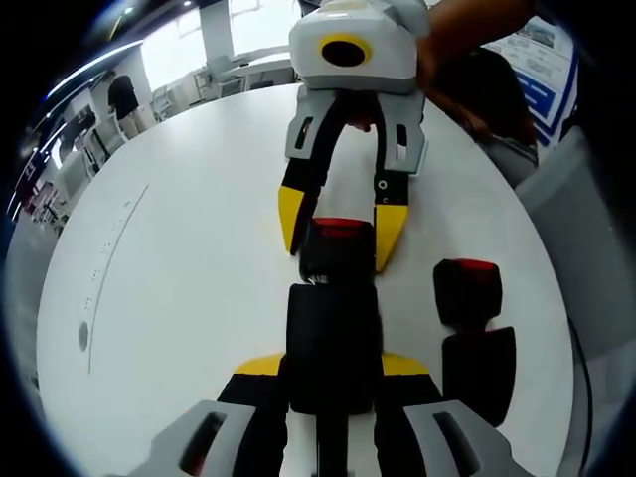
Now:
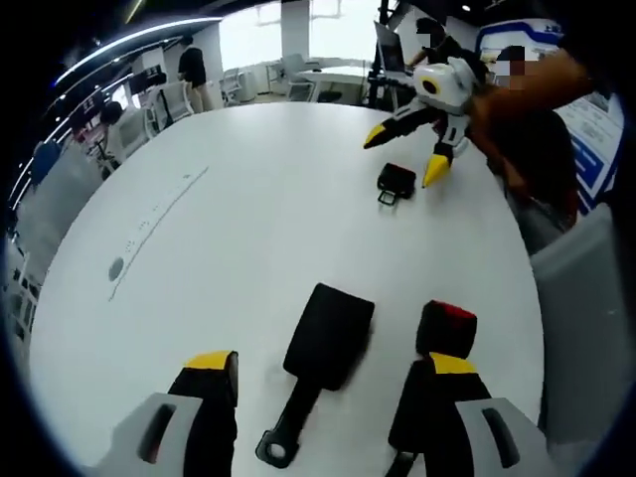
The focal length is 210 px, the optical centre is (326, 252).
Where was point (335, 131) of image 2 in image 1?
[273, 111]
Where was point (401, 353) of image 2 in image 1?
[426, 333]
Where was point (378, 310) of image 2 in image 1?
[382, 291]
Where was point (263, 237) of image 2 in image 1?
[219, 243]
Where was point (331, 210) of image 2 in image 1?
hidden
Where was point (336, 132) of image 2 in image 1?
[275, 111]
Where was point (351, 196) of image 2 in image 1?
hidden
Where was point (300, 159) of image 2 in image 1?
[242, 147]
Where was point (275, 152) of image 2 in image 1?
[213, 148]
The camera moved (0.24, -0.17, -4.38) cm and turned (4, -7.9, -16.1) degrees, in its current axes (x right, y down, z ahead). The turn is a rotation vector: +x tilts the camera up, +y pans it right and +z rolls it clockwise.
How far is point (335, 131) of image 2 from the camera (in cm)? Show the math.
Match in image 1: (273, 111)
Lens distortion: too large to triangulate
Estimated depth ~ 40.7 cm
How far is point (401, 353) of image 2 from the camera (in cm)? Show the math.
Match in image 1: (426, 333)
Lens distortion: too large to triangulate
Estimated depth ~ 15.7 cm
